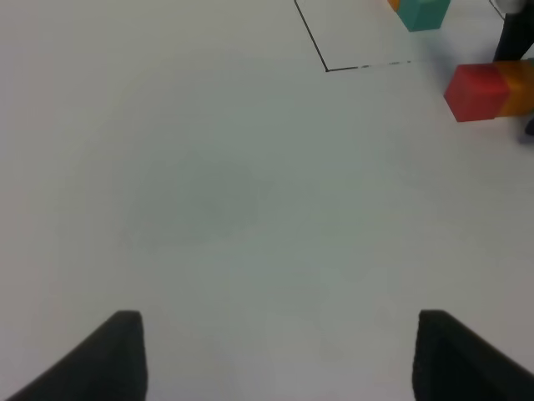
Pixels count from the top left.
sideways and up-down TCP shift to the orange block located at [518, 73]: Right 231 mm and up 0 mm.
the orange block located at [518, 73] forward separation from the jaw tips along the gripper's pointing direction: 386 mm.
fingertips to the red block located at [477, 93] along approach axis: 368 mm.
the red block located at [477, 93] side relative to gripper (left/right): Right.
